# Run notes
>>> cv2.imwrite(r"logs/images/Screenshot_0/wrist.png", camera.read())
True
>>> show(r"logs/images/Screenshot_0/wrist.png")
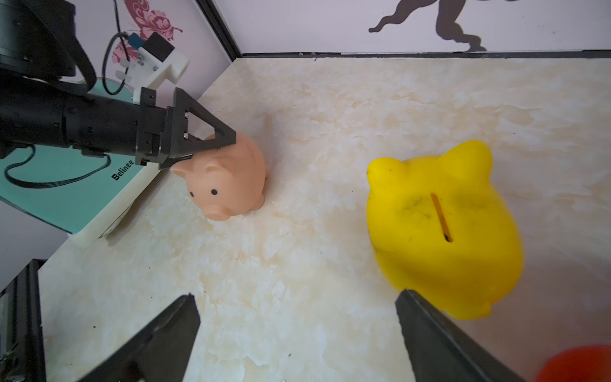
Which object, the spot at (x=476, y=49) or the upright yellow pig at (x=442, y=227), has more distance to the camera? spot at (x=476, y=49)
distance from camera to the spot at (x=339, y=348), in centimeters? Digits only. 20.6
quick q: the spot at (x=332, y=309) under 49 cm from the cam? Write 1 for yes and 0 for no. 1
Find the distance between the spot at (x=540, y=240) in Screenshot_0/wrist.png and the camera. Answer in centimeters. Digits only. 19.3
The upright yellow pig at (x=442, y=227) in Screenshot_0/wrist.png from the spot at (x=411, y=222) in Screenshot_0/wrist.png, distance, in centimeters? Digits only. 1.8
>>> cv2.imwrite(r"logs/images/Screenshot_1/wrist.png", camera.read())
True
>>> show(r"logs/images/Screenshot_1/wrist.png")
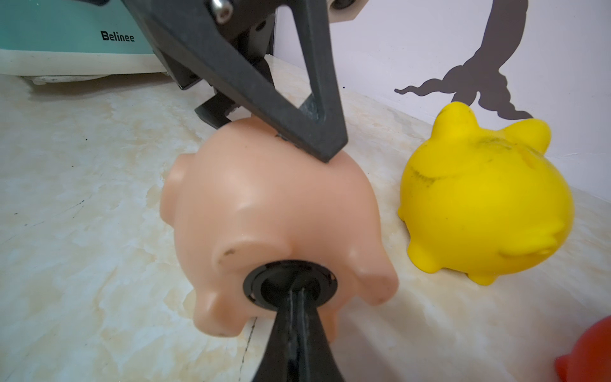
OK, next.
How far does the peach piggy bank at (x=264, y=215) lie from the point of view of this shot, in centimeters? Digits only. 7.8
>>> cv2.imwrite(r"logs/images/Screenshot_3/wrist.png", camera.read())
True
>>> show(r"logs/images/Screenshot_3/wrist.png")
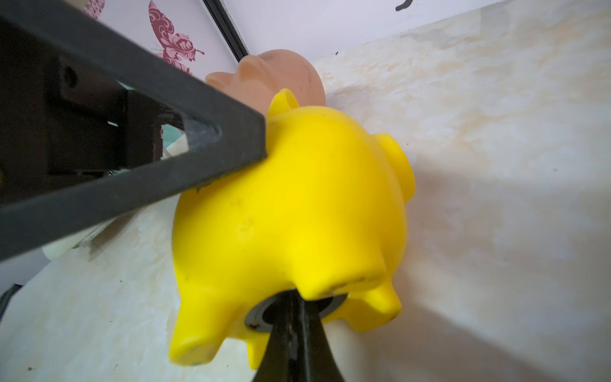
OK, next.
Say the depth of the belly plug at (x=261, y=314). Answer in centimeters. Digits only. 8.1
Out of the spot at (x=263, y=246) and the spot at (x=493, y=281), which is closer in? spot at (x=263, y=246)
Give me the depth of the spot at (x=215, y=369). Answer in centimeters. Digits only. 13.7
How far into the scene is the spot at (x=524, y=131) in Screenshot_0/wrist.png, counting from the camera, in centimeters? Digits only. 24.6
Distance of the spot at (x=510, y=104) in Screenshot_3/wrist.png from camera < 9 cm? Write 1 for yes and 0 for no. 0
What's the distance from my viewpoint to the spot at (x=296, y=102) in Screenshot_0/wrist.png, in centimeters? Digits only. 43.8
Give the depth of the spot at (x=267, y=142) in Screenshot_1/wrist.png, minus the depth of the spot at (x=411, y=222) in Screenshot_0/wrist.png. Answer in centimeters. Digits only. -5.4
